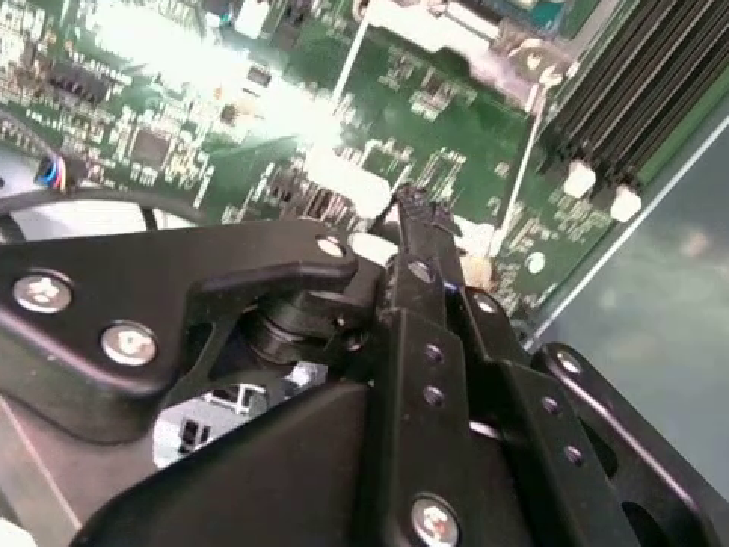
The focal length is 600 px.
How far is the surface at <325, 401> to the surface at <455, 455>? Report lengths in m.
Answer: 0.019 m
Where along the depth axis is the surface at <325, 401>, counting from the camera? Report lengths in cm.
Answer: 8.2 cm
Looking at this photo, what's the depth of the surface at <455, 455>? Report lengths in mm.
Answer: 74 mm
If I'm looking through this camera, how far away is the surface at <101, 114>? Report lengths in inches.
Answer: 7.7 in
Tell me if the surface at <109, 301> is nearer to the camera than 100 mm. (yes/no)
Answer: yes
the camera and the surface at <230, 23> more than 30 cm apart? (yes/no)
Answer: no
